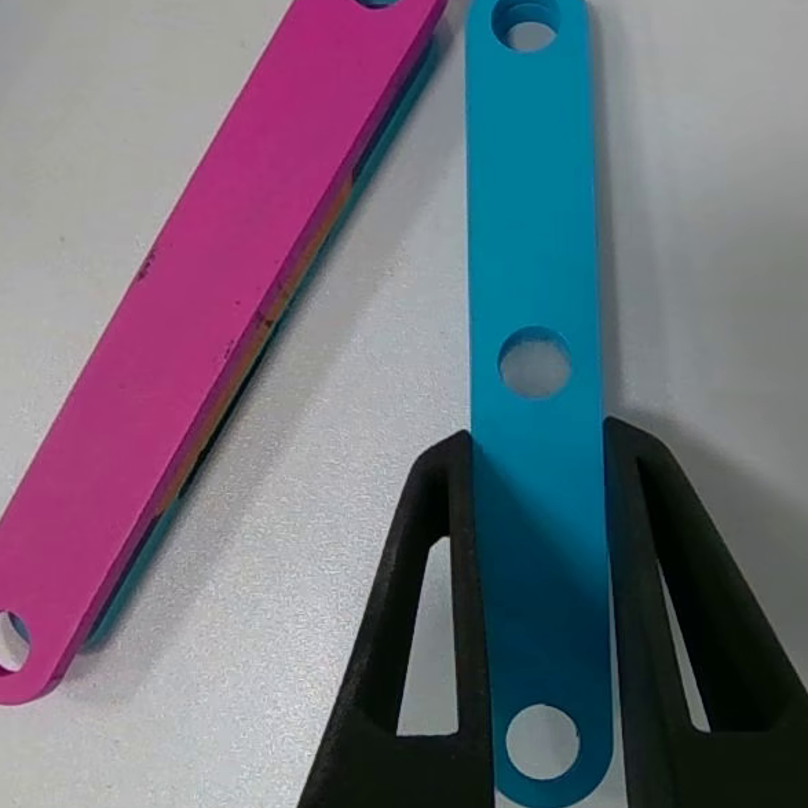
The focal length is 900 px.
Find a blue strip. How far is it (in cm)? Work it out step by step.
Position in the image: (532, 267)
Edge pixels: (470, 401), (603, 397)
Size in pixels = √((603 − 470)² + (401 − 397)²) = 133 px
Actual size ≈ 1.8 cm
Distance = focal length × actual size / size in pixels = 900 × 1.8 / 133 = 12.2 cm
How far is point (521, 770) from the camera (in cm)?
13.1
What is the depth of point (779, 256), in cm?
13.0
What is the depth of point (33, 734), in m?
0.142
